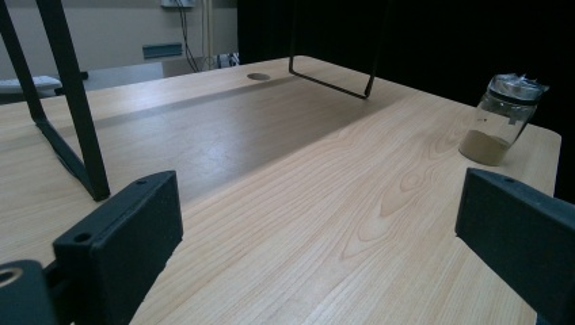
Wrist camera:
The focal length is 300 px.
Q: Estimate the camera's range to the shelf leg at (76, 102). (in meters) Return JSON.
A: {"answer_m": 0.212}
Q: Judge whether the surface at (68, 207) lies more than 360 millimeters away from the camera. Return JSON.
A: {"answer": false}
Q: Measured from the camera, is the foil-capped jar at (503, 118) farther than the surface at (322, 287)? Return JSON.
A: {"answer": true}
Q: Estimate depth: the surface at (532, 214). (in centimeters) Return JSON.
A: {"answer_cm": 7.6}
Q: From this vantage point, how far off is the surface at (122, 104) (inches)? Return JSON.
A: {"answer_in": 18.1}
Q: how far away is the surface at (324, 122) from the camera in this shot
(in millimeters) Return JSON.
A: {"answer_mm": 478}
